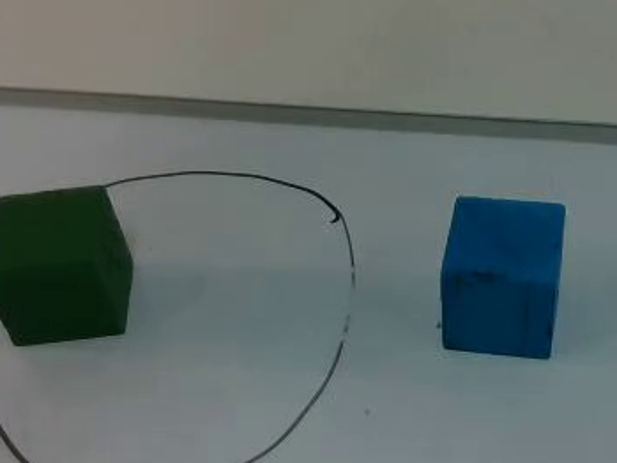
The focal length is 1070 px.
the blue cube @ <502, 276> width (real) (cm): 4.9
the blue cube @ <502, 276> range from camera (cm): 44.1
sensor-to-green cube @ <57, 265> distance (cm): 45.6
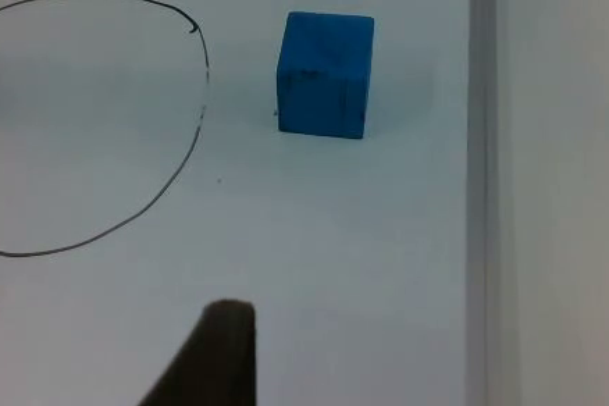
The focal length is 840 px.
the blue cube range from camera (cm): 44.1
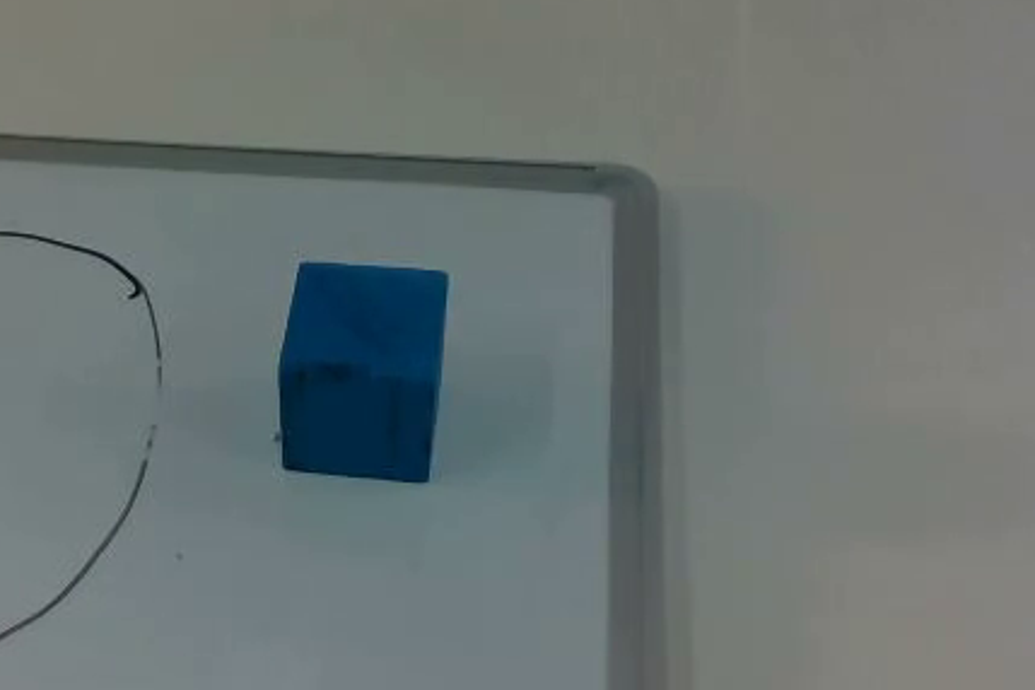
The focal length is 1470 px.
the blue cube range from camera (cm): 44.2
